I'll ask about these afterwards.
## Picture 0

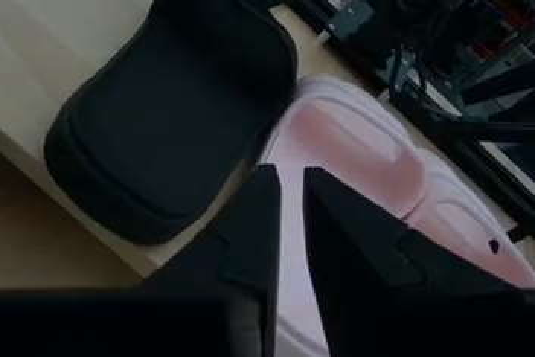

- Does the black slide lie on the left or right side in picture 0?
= left
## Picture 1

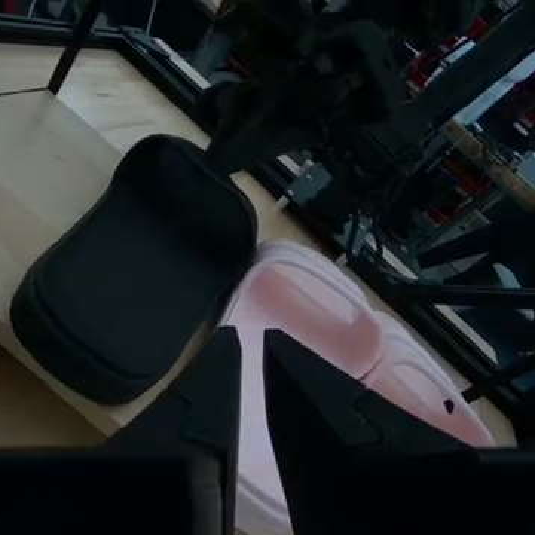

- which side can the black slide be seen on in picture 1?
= left
